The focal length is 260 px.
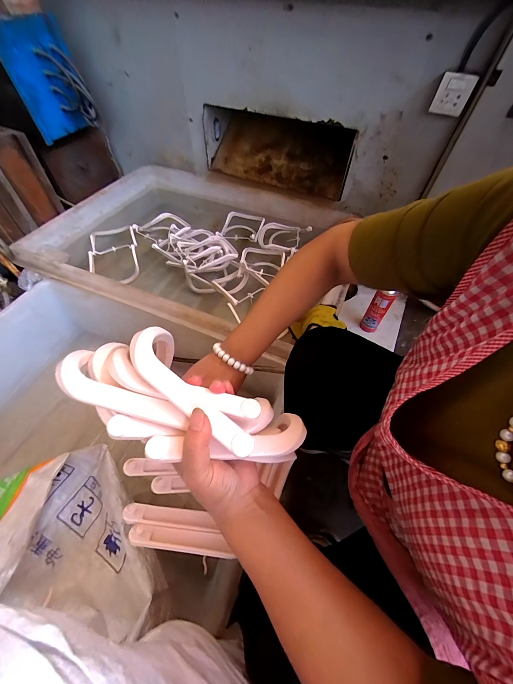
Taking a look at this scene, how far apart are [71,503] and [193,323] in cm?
46.6

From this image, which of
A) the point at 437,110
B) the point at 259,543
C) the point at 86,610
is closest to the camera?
the point at 259,543

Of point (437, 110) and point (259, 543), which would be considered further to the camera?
point (437, 110)

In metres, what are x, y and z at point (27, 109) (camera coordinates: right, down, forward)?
(-0.831, -0.846, 0.961)

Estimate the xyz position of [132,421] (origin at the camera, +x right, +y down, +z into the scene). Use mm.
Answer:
(-121, 77, 256)

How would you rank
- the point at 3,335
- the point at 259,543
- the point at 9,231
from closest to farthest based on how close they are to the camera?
1. the point at 259,543
2. the point at 3,335
3. the point at 9,231

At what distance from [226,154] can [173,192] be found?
0.34 meters

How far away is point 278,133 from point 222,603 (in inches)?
62.66

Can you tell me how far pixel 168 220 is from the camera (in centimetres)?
122.1

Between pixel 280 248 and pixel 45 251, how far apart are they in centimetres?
85.6

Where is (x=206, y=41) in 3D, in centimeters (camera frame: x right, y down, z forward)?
(-18.0, -107.8, 95.0)

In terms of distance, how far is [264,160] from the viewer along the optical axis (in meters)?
1.33

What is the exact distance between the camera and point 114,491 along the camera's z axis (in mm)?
453

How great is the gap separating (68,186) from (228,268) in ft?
2.93

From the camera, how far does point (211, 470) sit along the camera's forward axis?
9.47 inches

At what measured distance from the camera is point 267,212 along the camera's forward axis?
1.30 meters

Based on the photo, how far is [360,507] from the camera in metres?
0.38

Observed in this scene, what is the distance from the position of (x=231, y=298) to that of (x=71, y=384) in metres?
0.68

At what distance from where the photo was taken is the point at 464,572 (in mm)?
196

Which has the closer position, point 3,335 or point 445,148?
point 3,335

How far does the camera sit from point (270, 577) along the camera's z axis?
9.34 inches

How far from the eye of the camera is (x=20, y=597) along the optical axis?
1.281 feet

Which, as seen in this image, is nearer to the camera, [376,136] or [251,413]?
[251,413]
